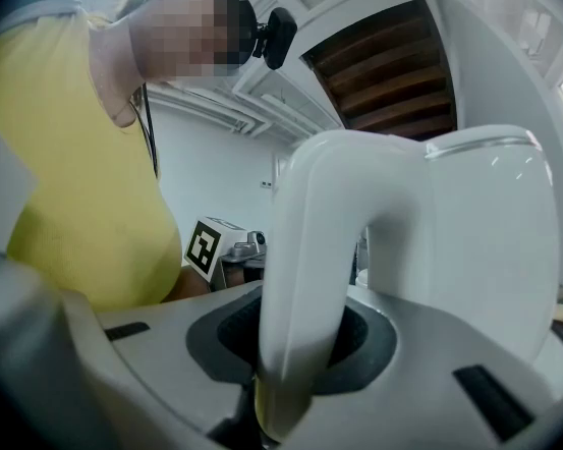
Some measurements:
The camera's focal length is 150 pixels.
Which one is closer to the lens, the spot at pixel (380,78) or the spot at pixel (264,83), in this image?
The spot at pixel (380,78).
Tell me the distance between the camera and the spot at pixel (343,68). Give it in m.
1.02 m.
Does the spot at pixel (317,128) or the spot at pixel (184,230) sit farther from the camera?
The spot at pixel (317,128).
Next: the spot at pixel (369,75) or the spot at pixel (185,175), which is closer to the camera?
The spot at pixel (369,75).
